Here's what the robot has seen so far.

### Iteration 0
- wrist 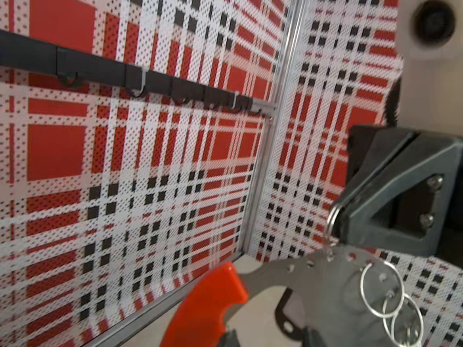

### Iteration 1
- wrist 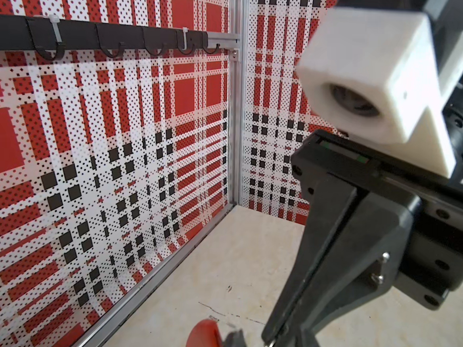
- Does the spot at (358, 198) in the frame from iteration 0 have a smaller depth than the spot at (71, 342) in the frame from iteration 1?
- yes
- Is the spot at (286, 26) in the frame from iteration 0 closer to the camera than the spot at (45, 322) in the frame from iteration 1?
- no
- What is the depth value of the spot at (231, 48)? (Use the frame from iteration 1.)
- 697 mm
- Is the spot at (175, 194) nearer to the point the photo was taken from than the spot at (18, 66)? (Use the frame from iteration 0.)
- no
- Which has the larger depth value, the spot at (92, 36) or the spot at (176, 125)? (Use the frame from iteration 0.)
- the spot at (176, 125)
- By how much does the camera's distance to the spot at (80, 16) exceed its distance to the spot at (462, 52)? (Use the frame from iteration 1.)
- 328 mm
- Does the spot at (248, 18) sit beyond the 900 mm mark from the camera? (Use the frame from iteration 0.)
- no
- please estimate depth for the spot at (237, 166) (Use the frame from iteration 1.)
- 884 mm
